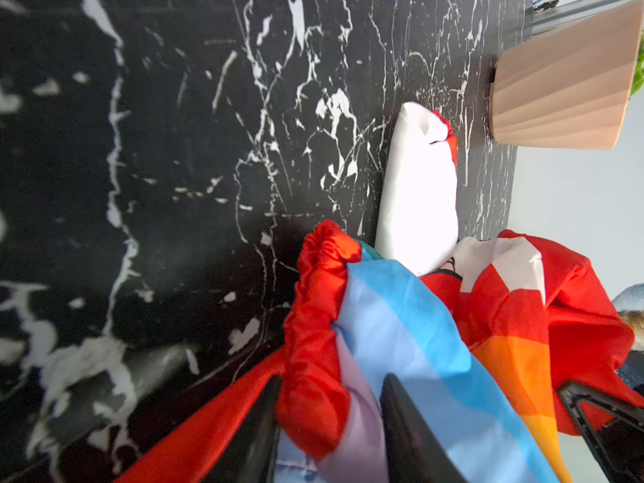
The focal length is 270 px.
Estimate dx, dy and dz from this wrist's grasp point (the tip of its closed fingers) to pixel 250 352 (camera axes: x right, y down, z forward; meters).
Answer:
(-0.034, -0.007, 0.014)

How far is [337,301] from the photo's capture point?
0.314ft

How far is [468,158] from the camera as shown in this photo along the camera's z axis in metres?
0.286

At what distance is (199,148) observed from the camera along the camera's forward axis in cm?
8.6

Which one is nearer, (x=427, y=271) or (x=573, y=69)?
(x=427, y=271)

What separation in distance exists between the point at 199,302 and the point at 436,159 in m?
0.153

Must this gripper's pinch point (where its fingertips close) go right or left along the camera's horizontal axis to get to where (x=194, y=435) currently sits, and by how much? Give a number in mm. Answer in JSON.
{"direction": "left", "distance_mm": 44}

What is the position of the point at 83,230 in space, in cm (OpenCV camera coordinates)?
(-5.9, -0.3, 7.0)

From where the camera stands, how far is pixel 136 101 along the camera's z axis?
7.3 centimetres

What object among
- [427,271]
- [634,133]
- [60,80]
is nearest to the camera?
[60,80]

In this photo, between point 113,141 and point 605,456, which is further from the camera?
point 605,456

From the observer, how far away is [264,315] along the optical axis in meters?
0.113

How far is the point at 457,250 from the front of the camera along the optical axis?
0.731ft

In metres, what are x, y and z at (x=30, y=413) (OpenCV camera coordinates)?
(-0.068, 0.038, 0.068)

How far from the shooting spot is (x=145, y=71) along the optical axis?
0.242 feet

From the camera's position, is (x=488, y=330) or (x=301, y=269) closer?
(x=301, y=269)

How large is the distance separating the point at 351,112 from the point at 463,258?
0.493 feet

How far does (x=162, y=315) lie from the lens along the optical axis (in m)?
0.085

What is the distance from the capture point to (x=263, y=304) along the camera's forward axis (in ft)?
0.368

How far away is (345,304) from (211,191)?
57mm

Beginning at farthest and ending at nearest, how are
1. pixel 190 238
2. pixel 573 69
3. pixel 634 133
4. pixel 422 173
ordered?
pixel 634 133 → pixel 573 69 → pixel 422 173 → pixel 190 238

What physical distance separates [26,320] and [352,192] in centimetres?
12.2

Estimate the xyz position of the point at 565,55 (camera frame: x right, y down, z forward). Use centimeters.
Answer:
(25.1, -17.9, 26.1)

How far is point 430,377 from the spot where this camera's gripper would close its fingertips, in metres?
0.034

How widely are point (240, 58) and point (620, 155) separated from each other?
2.311 feet

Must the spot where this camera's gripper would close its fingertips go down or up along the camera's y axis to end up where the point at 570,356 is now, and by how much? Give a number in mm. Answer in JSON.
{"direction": "down", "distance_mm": 43}

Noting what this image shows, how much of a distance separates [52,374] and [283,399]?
0.185 feet
